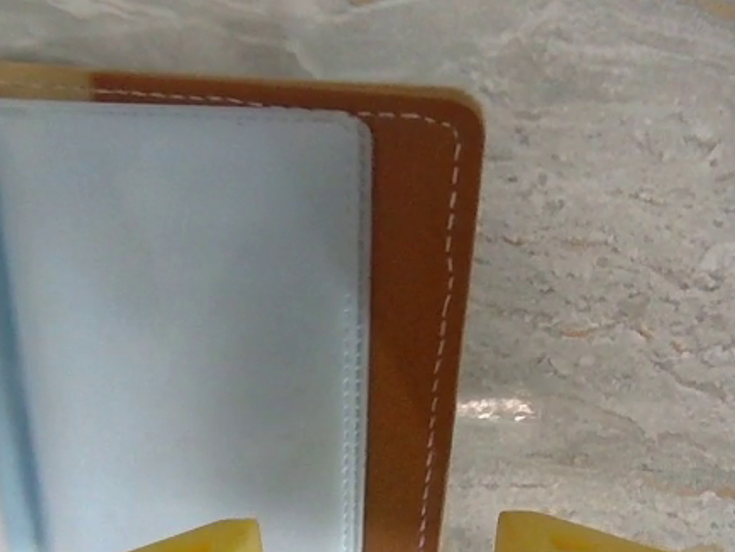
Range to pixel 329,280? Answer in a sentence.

Pixel 329,280 appears at a camera distance of 4.2 in.

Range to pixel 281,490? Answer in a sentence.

Pixel 281,490 appears at a camera distance of 4.5 in.

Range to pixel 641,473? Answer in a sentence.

Pixel 641,473 appears at a camera distance of 5.0 in.

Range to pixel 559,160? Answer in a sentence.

Pixel 559,160 appears at a camera distance of 4.4 in.

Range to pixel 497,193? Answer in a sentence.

Pixel 497,193 appears at a camera distance of 4.4 in.

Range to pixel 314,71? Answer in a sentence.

Pixel 314,71 appears at a camera distance of 4.2 in.

